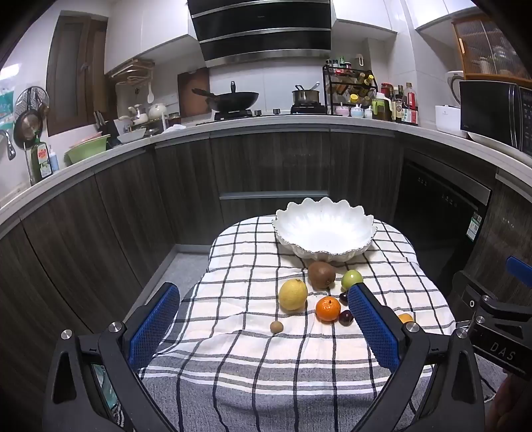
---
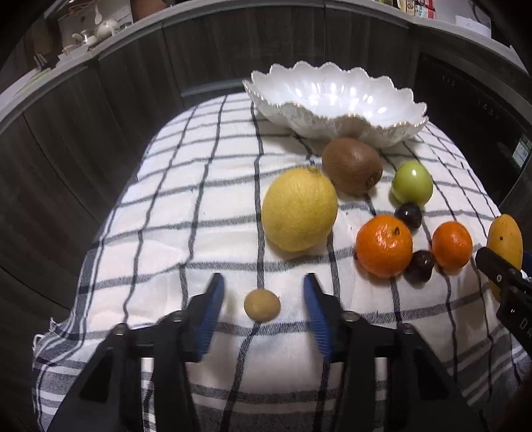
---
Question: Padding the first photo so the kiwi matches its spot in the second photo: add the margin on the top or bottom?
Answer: bottom

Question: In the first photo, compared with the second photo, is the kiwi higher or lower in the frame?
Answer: lower

